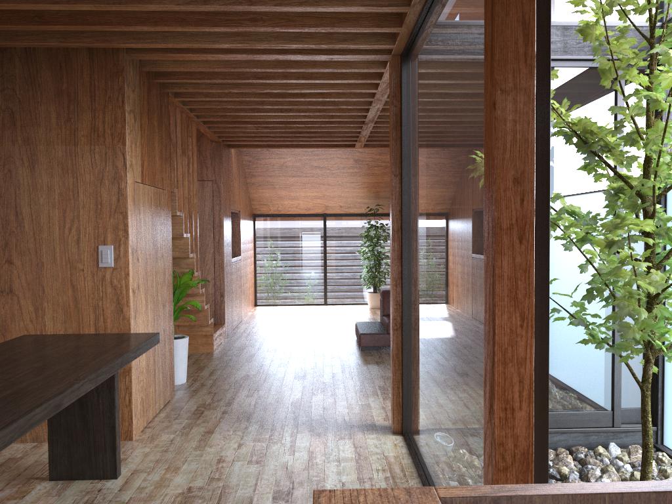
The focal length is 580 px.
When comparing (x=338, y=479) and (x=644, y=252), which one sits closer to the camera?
(x=644, y=252)

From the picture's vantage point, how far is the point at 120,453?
9.79 feet

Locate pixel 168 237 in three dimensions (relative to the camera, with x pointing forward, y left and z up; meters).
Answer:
(4.34, 1.32, 0.14)

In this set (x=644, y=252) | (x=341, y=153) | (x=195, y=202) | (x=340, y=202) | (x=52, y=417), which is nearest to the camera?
(x=644, y=252)

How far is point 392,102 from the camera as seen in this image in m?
3.50

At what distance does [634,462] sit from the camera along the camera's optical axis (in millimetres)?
3396

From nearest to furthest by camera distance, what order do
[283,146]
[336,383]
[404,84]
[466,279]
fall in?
[466,279], [404,84], [336,383], [283,146]

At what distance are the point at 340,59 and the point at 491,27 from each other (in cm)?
223

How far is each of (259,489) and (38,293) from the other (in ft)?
5.82

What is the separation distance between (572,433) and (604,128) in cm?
195

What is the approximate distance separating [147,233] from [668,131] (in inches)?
118

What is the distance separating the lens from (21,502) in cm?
270

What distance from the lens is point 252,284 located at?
31.5 feet

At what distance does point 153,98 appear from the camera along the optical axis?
13.0ft

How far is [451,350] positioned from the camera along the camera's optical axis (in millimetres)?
2299

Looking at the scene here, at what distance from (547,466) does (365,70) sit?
2.91 m

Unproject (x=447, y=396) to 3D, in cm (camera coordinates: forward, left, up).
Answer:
(239, -42, -58)

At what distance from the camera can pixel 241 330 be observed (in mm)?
7409

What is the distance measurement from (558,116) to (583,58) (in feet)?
3.05

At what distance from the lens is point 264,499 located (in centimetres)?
270

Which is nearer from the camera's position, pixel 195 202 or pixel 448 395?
pixel 448 395

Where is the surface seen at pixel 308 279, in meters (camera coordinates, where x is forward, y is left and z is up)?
(9.88, 0.62, -0.42)

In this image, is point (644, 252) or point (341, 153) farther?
point (341, 153)
